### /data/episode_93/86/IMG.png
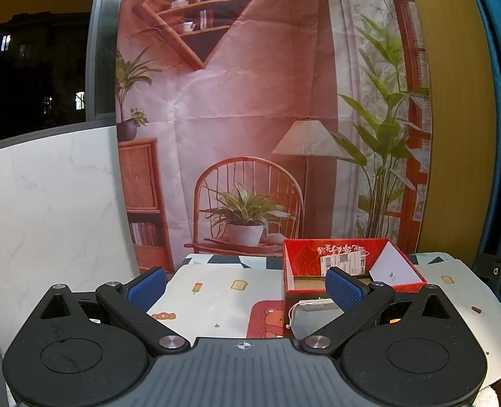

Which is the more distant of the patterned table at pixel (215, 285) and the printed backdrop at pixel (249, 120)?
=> the printed backdrop
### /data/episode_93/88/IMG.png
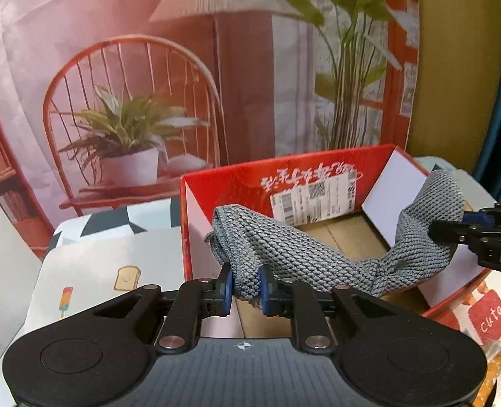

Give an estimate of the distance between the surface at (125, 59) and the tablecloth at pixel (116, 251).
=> 35.5 centimetres
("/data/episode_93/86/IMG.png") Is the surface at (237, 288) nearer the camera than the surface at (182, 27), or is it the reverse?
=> the surface at (237, 288)
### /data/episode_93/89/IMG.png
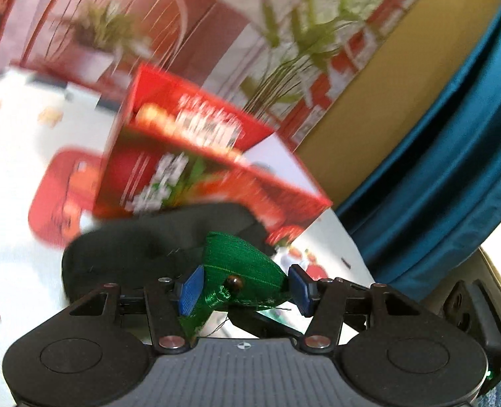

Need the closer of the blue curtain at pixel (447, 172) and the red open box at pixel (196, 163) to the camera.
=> the red open box
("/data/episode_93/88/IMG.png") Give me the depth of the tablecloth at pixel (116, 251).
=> 35.0 centimetres
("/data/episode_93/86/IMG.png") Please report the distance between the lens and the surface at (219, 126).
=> 83.7 centimetres
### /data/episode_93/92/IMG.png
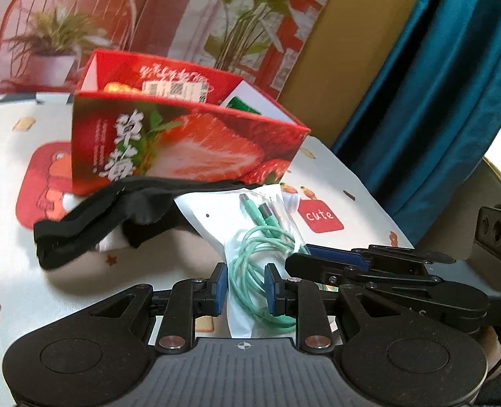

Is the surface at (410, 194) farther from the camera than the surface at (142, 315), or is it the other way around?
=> the surface at (410, 194)
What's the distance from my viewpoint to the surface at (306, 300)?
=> 8.3 centimetres
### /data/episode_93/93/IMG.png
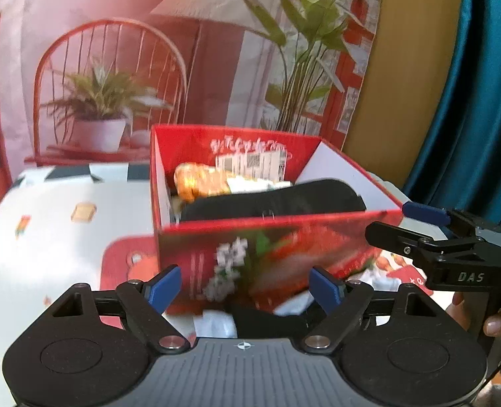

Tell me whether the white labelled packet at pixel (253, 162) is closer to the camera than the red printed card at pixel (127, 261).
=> no
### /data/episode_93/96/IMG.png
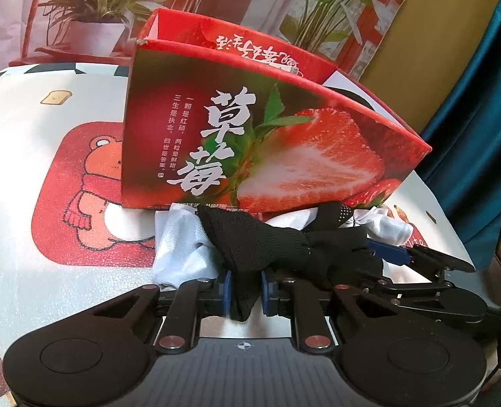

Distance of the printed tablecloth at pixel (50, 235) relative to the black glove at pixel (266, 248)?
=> 15.3 centimetres
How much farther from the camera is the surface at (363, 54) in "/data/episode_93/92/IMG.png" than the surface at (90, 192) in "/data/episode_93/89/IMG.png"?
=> 45.4 centimetres
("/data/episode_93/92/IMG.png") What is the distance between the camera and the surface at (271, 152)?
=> 31.4 centimetres
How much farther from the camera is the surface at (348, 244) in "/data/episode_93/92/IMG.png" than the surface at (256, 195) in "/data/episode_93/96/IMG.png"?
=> 19.0 centimetres
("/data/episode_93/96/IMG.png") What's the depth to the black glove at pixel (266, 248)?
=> 14.3 centimetres
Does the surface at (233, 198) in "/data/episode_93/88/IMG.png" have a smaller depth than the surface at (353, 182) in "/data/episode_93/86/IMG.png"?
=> yes
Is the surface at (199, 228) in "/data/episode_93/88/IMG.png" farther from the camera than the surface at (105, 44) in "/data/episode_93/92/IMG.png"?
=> no
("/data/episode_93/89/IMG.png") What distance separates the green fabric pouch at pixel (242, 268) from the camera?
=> 14.0 centimetres
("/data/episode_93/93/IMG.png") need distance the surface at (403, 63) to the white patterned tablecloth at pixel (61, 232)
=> 96.7 centimetres
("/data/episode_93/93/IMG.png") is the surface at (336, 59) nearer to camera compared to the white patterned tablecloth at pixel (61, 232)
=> no
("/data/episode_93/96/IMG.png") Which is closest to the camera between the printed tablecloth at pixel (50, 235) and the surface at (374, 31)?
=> the printed tablecloth at pixel (50, 235)
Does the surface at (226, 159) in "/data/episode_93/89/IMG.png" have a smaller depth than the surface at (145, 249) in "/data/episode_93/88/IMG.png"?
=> yes
